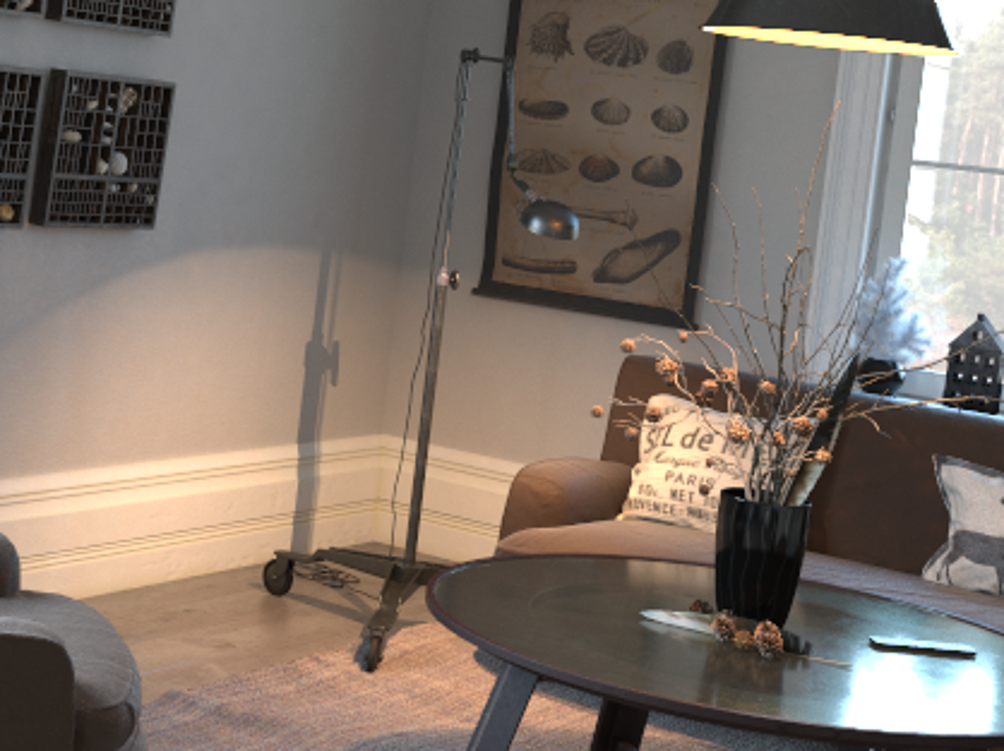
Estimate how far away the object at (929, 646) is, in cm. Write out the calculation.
Opposite edges: (868, 642), (976, 653)
Physical span ≈ 21.5 cm
Apparent span = √((976 − 868)² + (653 − 642)²) = 109 px
Focal length ≈ 2130 px
Depth = focal length × physical span / apparent span = 2130 × 21.5 / 109 = 420.1 cm
